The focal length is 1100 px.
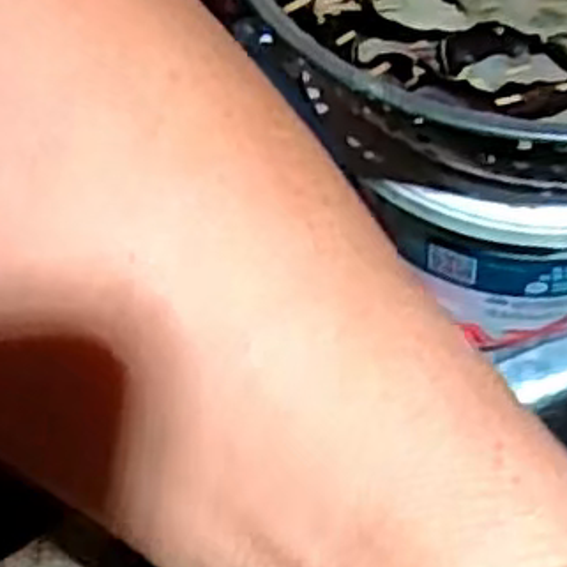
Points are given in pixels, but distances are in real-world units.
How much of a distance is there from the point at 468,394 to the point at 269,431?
0.033 meters

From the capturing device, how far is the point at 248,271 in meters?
0.189

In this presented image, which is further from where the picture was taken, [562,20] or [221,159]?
[562,20]

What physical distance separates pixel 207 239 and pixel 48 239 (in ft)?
0.090

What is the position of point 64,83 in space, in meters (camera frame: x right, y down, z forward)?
(-0.039, -0.036, 0.203)

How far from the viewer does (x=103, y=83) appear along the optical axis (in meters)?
0.201

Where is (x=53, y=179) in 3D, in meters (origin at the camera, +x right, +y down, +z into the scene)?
(-0.040, -0.018, 0.198)

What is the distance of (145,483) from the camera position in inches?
7.68

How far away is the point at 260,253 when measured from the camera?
0.190 metres

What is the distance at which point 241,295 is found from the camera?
0.617 ft

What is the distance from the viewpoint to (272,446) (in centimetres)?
18.1

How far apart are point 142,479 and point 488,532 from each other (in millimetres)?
63

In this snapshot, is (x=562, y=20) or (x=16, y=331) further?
(x=562, y=20)

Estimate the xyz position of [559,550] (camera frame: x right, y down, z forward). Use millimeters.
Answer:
(41, 40, 162)

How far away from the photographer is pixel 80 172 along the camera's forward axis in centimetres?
19.7

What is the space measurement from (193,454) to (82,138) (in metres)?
0.059

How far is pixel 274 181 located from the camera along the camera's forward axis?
19.5cm

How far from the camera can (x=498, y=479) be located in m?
0.167
